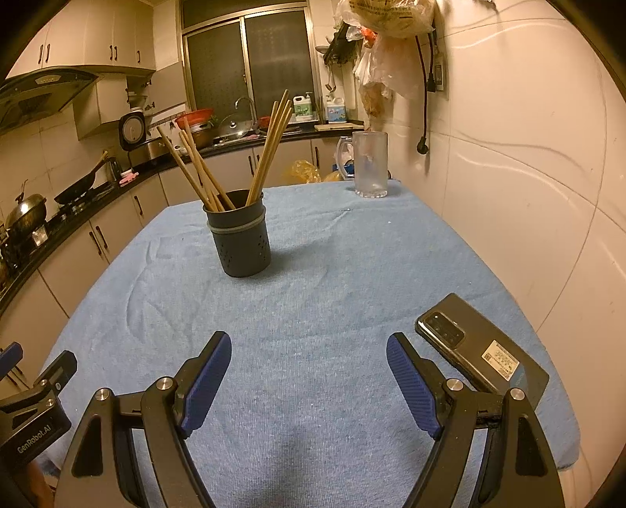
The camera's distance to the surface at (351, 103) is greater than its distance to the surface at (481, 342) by 118.0 cm.
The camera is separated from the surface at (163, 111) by 148.9 cm.
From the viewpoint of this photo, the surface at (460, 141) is 44.6 cm away.
